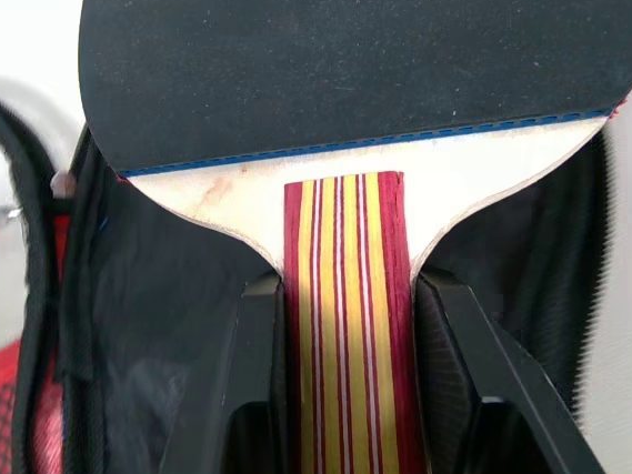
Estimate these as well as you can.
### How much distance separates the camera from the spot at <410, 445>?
around 7.4 cm

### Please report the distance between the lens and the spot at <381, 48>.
around 10.1 cm

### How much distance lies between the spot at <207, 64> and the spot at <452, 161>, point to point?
around 6.5 cm

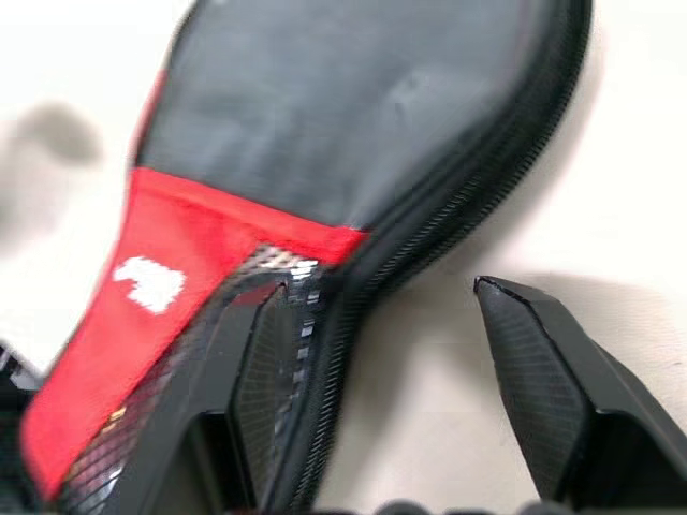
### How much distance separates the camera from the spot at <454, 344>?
around 11.8 cm

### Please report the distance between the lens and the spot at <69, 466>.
around 14.6 cm

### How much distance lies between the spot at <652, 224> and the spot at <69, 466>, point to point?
around 19.7 cm

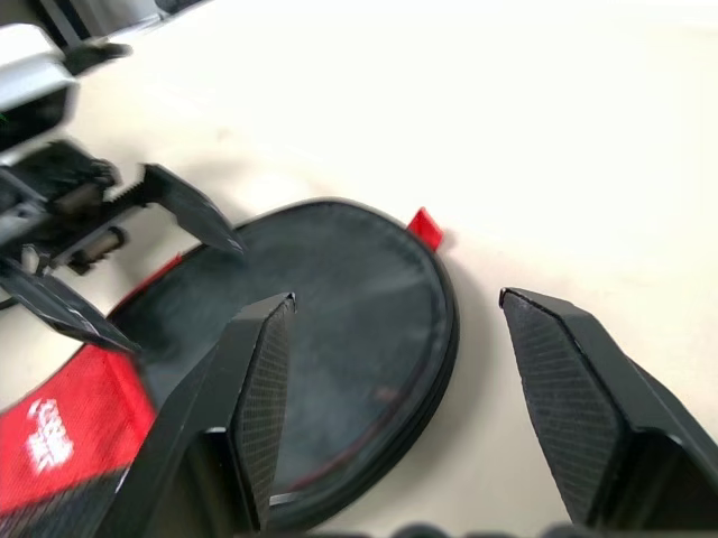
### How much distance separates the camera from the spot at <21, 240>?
around 20.7 cm

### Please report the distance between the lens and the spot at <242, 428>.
around 6.4 cm

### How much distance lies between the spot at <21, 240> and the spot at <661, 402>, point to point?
around 25.2 cm

